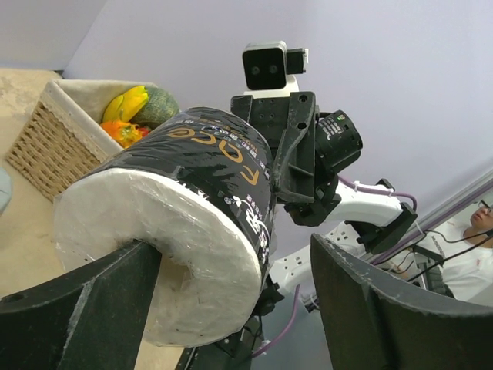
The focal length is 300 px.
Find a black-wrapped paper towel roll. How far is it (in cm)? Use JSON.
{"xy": [187, 192], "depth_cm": 11.2}
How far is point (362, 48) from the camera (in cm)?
73.2
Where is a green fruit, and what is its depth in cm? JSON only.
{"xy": [162, 107], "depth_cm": 69.5}
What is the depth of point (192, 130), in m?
0.15
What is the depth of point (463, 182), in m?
0.79
